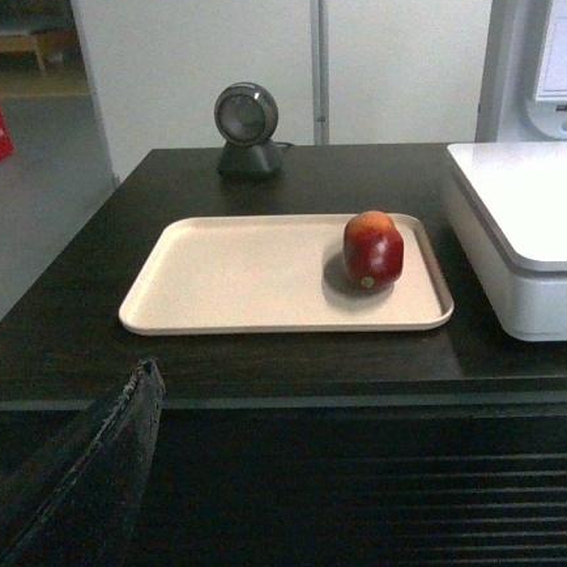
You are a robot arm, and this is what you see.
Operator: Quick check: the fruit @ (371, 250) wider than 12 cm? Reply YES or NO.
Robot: NO
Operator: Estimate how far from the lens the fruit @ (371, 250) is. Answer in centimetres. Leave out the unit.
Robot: 48
